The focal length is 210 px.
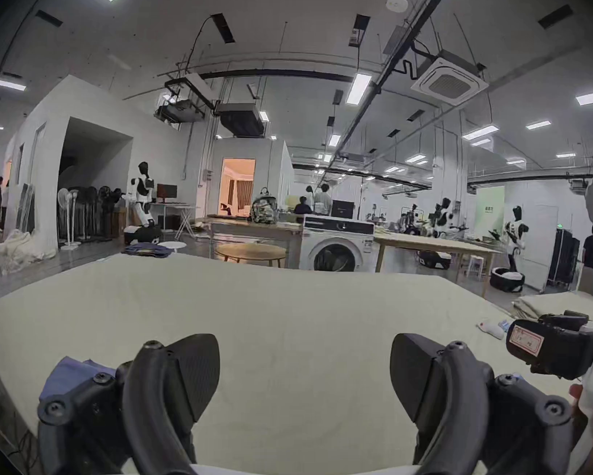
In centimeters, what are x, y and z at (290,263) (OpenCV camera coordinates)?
(-6.0, 24.3, 191.5)

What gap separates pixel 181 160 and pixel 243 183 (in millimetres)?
2204

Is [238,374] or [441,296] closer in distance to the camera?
[238,374]

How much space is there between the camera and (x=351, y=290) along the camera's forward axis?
893 millimetres

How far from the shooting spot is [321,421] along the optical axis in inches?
10.17

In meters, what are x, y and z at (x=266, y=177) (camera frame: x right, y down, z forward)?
(-0.973, -1.915, 6.401)

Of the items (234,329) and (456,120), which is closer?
(234,329)

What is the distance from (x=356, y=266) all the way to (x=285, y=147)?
5.999 meters

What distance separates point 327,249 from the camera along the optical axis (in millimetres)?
1701

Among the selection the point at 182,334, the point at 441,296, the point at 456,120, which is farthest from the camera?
the point at 456,120

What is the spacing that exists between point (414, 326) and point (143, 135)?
20.026 ft

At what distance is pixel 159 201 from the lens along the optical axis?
4.751 meters

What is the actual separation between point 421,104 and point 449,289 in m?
7.599

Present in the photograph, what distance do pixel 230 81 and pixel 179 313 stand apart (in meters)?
7.420

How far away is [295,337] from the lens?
512 millimetres

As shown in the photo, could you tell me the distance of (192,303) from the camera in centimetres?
60.5

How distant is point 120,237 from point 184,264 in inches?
163.05

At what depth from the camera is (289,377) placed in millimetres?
366

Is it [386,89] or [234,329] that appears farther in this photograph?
[386,89]

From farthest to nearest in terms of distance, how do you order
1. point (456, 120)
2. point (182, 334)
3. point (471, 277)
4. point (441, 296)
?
point (456, 120), point (471, 277), point (441, 296), point (182, 334)

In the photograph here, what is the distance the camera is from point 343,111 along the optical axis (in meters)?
7.187

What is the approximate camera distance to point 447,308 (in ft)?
2.280

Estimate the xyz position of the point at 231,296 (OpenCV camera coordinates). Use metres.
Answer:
(-0.237, 0.214, 0.709)
